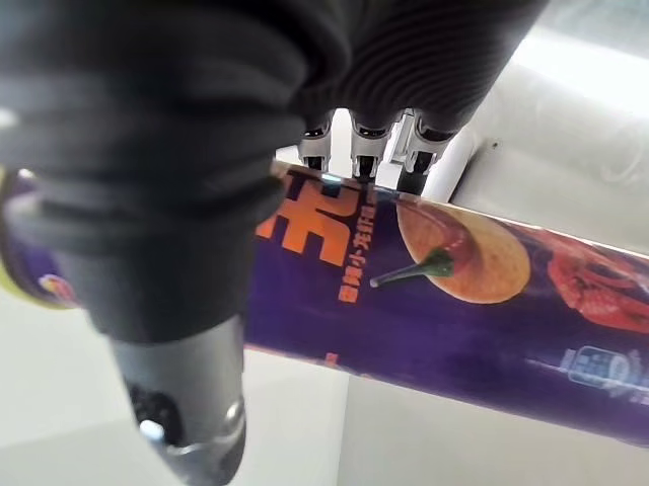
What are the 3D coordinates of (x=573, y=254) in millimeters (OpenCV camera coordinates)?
(86, 0, 103)

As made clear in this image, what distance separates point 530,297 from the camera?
95mm

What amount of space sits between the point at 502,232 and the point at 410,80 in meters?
0.06

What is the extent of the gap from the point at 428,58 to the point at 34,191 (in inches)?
4.30

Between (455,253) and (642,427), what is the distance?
7.9cm

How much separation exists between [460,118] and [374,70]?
44 mm

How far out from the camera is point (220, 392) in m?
0.07

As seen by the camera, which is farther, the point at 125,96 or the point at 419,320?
the point at 419,320

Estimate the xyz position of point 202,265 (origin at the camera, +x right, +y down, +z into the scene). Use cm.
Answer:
(-1.9, 0.2, 5.1)

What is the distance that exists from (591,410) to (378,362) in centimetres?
6.7

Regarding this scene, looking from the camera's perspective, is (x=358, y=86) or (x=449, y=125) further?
(x=449, y=125)

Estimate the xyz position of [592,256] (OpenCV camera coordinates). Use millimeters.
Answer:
(93, 1, 103)

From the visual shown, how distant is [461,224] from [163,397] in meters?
0.10

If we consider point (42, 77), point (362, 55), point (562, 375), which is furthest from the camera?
point (562, 375)

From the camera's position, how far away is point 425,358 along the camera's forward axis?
95 millimetres

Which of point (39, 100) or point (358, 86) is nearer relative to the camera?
point (39, 100)

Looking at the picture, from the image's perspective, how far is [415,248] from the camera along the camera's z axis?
100 mm

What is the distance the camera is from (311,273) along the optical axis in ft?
0.31

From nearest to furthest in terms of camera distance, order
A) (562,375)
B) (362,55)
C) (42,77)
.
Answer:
(42,77)
(362,55)
(562,375)

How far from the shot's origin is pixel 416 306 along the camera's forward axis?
0.309 feet

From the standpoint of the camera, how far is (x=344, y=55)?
0.158 ft

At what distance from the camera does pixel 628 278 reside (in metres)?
0.10

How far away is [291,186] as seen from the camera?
0.11m
